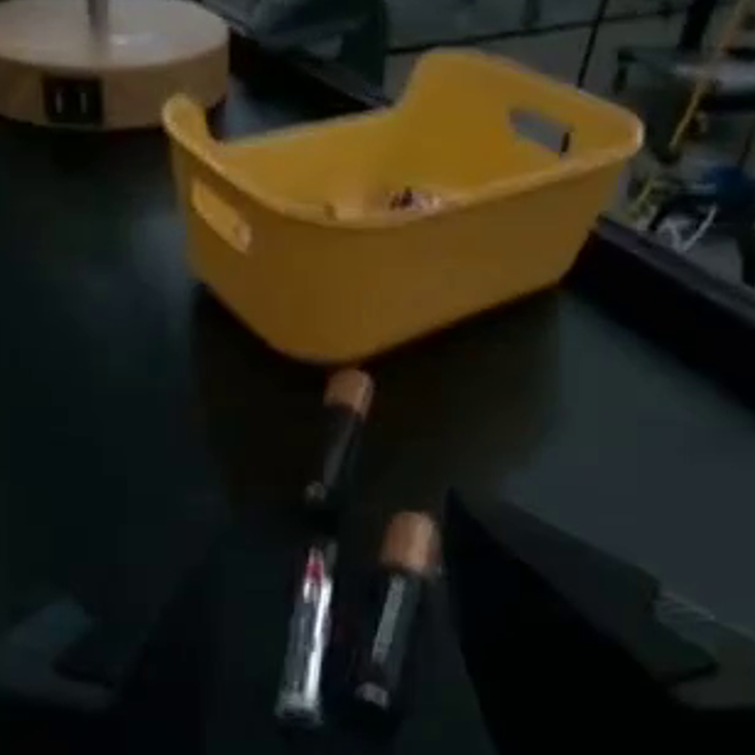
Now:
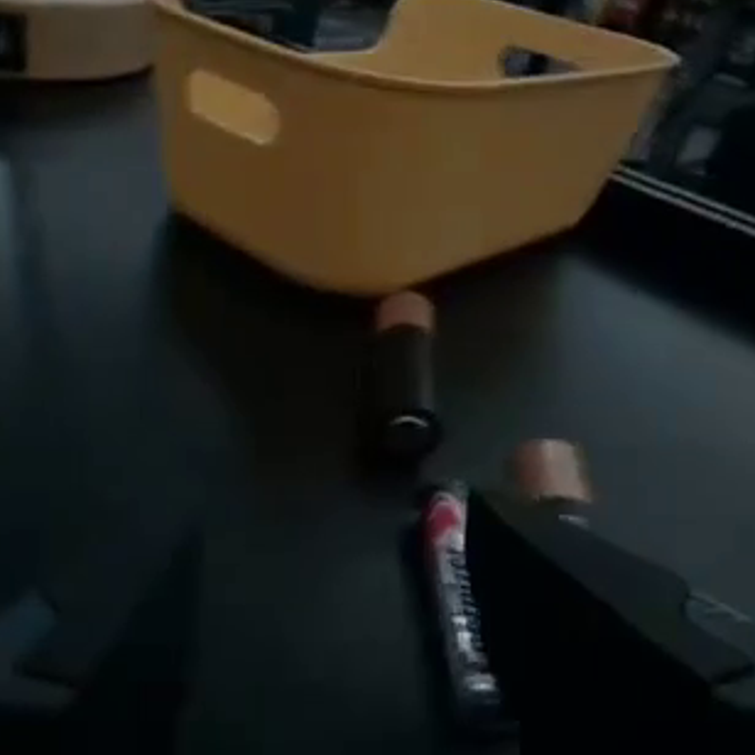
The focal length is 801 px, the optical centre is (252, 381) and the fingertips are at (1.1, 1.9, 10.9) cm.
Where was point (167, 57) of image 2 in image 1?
[178, 161]
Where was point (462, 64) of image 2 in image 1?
[470, 129]
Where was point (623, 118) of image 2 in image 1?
[588, 198]
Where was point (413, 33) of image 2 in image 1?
[425, 98]
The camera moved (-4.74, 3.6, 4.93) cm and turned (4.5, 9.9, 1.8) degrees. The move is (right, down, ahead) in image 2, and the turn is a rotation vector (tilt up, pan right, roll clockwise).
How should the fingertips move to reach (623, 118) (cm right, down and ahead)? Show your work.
Same point in image 1: (588, 198)
Lens distortion: small
Without the rotation = (588, 198) rotated by (-4.5, -9.9, -1.8) degrees = (427, 264)
Disparity in x = 427 − 623 = -196 px
Pixels from centre = 427 − 252 = 175 px
Depth = (focal length × move right − pixels from centre × move ahead) ÷ disparity = (801 × (-4.74) − 175 × 4.93) ÷ (-196) = (-3796.74 − 862.75) ÷ (-196) = -4659.49 ÷ (-196) = 23.8 cm
Right of the camera = (x − centre x) × depth ÷ focal length = (623 − 252) × 23.8 ÷ 801 = 11.0 cm
Down from the camera = (y − centre y) × depth ÷ focal length = (118 − 381) × 23.8 ÷ 801 = -7.8 cm
From the fingertips = (right, down, depth) − fingertips = (11.0, -7.8, 23.8) − (1.1, 1.9, 10.9) = (9.9, -9.7, 12.9) cm
Between the fingers? no
